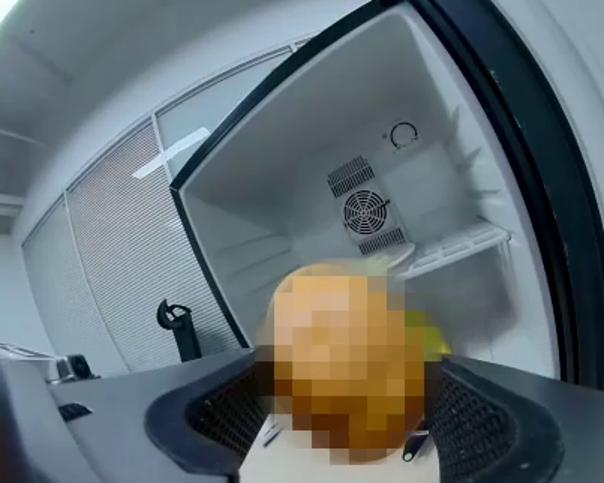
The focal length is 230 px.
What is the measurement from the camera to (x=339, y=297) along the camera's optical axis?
0.276ft

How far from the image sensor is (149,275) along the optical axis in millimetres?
1429

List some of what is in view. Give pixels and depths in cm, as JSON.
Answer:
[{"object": "orange fruit", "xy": [345, 371], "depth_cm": 7.3}]

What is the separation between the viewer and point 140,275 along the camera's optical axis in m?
1.439

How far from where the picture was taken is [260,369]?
0.080 metres

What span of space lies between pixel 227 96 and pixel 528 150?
1677 mm

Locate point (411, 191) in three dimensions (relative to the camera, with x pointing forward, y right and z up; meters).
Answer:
(0.347, 0.182, 0.087)

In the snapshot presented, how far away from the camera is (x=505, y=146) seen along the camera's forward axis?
11.0cm

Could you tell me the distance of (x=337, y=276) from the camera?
3.54 inches

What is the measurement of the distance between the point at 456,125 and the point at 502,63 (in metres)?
0.111

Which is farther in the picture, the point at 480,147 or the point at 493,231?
the point at 493,231

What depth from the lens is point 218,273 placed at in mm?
335

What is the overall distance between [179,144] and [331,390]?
1703 millimetres

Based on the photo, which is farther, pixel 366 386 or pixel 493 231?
pixel 493 231

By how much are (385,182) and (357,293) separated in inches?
13.10

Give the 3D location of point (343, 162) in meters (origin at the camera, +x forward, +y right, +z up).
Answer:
(0.401, 0.074, 0.146)

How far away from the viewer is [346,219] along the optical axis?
1.358ft

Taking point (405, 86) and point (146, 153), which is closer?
point (405, 86)
